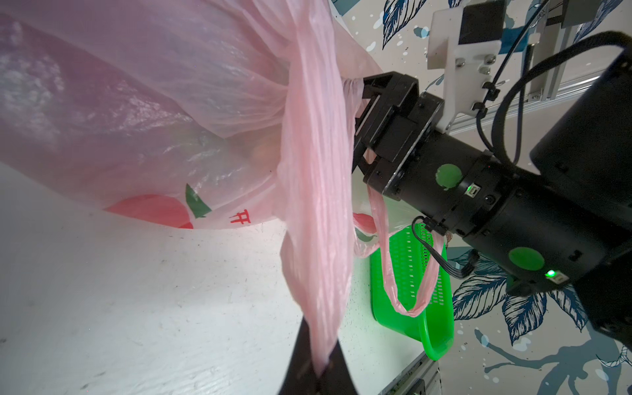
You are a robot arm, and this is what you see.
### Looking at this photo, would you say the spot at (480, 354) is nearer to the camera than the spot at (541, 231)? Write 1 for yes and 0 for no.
0

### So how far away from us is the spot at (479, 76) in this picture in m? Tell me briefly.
Depth: 0.163 m.

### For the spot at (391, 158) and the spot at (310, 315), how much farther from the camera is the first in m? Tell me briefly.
By about 0.061 m.

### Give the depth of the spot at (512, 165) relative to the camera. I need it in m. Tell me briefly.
About 0.137 m from the camera.

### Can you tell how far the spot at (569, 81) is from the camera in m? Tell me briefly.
I'd say 0.651 m.

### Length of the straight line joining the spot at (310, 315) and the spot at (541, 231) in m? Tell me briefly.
~0.138 m

